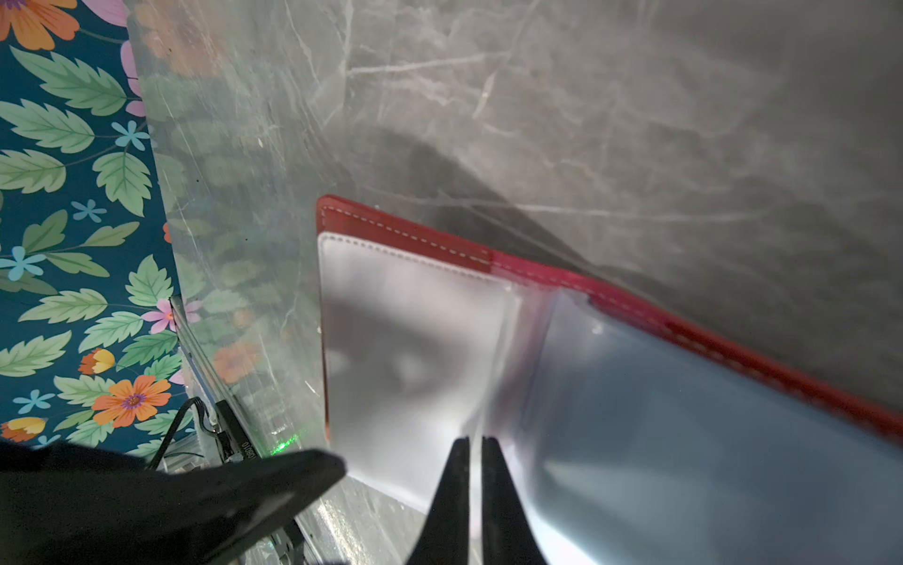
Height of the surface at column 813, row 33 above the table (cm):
0.0
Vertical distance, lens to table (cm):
7.5
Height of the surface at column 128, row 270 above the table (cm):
3.7
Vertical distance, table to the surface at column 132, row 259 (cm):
3.1
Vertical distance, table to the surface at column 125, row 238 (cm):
3.2
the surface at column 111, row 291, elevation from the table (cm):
5.8
